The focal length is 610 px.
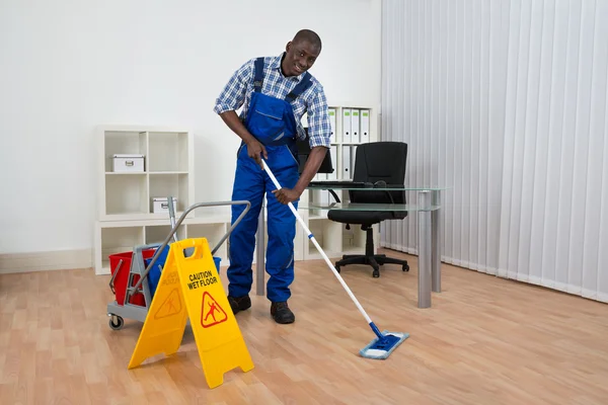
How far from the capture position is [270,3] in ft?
17.5

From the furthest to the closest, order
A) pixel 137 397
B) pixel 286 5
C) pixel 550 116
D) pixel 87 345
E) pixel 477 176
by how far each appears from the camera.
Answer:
pixel 286 5, pixel 477 176, pixel 550 116, pixel 87 345, pixel 137 397

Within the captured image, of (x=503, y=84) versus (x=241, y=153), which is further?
(x=503, y=84)

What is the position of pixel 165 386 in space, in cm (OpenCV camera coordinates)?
(-52, 69, 228)

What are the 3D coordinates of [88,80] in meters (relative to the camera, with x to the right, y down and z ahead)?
(-1.68, -0.95, 4.75)

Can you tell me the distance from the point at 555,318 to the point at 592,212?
0.78 m

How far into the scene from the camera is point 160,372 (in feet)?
7.99

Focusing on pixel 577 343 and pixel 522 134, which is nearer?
pixel 577 343

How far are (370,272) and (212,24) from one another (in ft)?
8.05

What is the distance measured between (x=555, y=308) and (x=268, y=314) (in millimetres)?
1635

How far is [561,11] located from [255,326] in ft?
8.74

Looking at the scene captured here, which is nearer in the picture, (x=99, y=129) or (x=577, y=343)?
(x=577, y=343)

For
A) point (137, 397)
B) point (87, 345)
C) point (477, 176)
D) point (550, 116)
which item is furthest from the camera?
point (477, 176)

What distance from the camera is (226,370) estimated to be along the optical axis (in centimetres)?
234

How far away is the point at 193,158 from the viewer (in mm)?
4777

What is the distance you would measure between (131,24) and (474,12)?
2.67 m

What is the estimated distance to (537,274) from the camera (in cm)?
403

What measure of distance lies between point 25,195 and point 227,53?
1983 mm

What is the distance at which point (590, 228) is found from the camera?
3.65m

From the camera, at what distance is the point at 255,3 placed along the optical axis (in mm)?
5277

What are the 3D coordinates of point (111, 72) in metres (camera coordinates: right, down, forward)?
(-1.52, -1.03, 4.81)

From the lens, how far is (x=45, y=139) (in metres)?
4.65

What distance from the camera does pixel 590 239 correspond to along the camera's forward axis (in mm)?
3658
